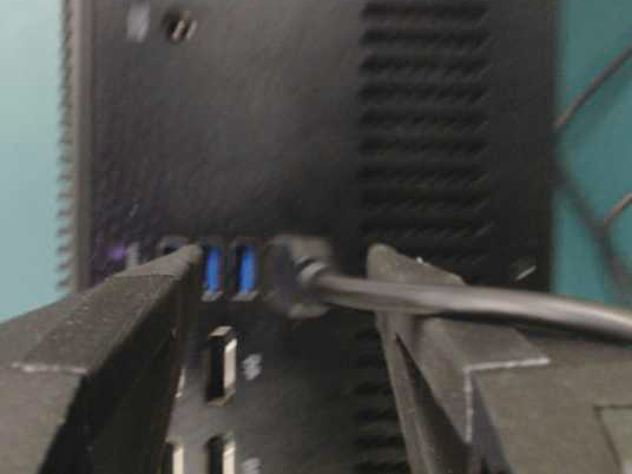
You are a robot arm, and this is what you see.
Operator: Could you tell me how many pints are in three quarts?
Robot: Six pints
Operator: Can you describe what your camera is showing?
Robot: Your question's view shows two dark gripper fingers on either side of a grey cable's connector, in front of a black vented panel with several ports on a teal background.
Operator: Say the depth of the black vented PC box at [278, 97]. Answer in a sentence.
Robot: From the lens, the black vented PC box at [278, 97] is about 18.7cm away.
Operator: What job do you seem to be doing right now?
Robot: Plugging in or unplugging a cable
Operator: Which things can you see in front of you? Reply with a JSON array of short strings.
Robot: ["black vented panel with ports", "blue USB-style ports", "grey cable with connector", "two gripper fingers", "thin dark cables", "teal surface"]
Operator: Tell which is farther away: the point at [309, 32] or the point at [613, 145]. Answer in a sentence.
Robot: Of the point at [309, 32] and the point at [613, 145], the camera is farther from the point at [613, 145].
